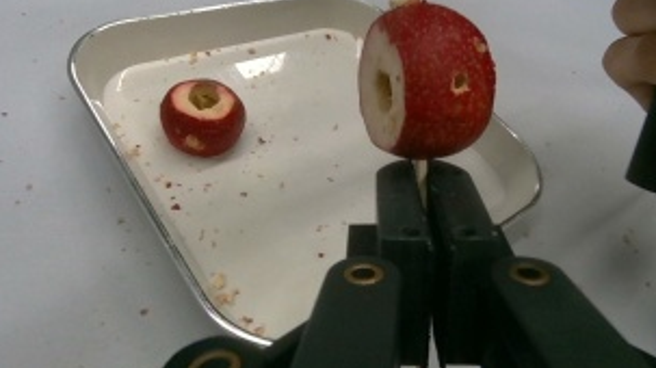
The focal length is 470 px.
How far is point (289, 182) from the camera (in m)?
0.177
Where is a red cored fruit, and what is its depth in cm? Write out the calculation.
Pixel: (202, 111)
Opposite edges: (163, 104), (241, 130)
Apparent size = √((241 - 163)² + (130 - 104)²) = 82 px
Actual size ≈ 2.8 cm
Depth = focal length · actual size / apparent size = 470 · 2.8 / 82 = 16.0 cm
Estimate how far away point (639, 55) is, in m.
0.135
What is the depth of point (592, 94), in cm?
29.6
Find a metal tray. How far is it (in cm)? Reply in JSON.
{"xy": [254, 211], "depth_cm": 16.5}
